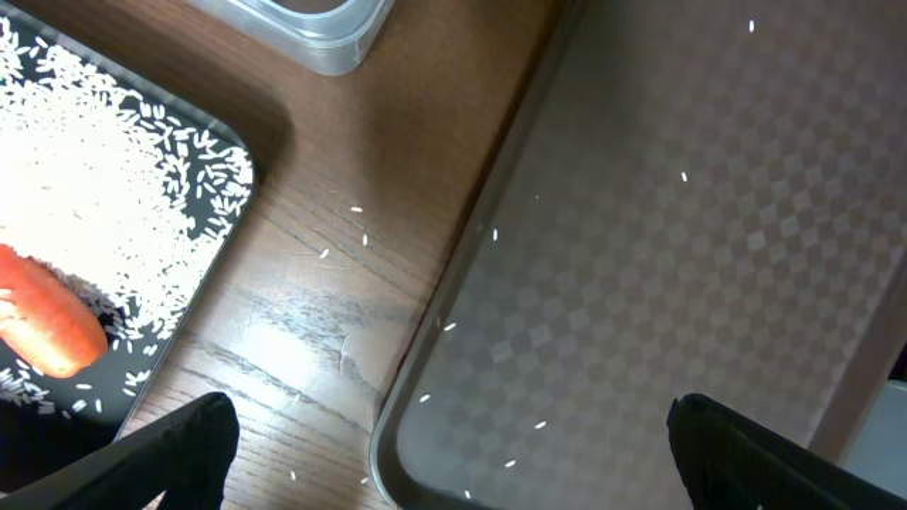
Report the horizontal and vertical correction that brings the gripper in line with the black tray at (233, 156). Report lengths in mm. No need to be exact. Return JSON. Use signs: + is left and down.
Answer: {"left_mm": 109, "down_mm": -17}
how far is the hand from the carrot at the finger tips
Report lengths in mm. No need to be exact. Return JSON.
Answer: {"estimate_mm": 214}
